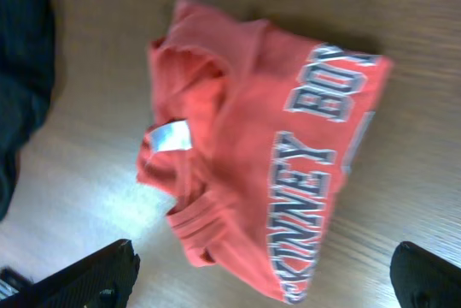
**Question:** Versus the black garment at (22, 16), is the orange-red garment at (272, 93) further right or further left in the image?
**Answer:** right

**Question:** To land on the black garment at (22, 16), should the orange-red garment at (272, 93) move up or down on screen?
**Answer:** up

**Question:** If the orange-red garment at (272, 93) were pushed to the black garment at (22, 16), would it move closer to the viewer or farther from the viewer?
**Answer:** farther

